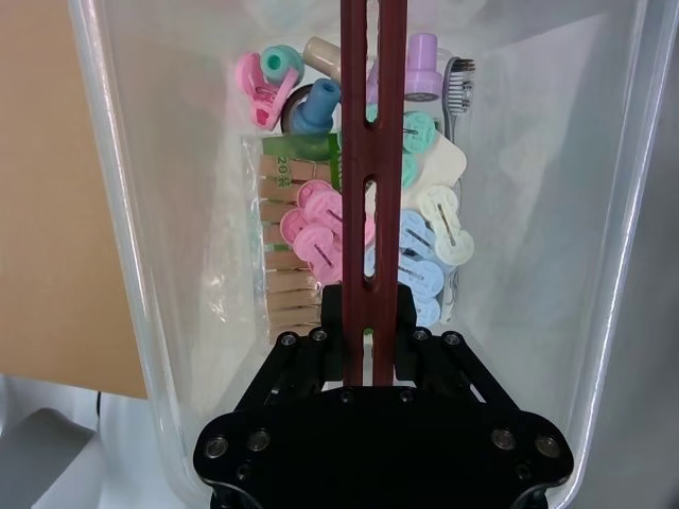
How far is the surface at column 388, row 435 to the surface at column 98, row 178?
42.4 cm

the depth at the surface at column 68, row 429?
53.1 cm or so.

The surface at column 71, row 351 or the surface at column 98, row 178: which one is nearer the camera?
The surface at column 98, row 178 is closest.

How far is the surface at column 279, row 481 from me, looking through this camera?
Roughly 9.8 cm.

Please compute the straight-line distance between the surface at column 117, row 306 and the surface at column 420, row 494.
It's about 45.7 cm.

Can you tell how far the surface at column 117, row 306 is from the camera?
About 46.6 cm from the camera.

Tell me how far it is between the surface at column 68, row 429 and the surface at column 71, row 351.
Straight line: 12.5 cm.

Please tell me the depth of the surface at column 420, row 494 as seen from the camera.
The depth is 9.5 cm.

